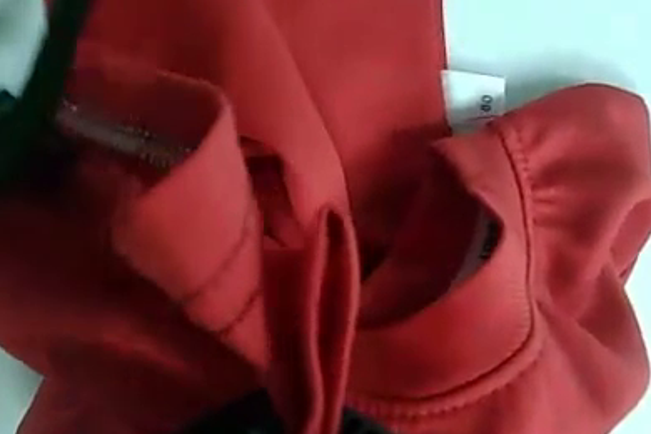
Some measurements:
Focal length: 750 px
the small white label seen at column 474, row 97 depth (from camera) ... 207 mm
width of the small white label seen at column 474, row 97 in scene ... 17 mm
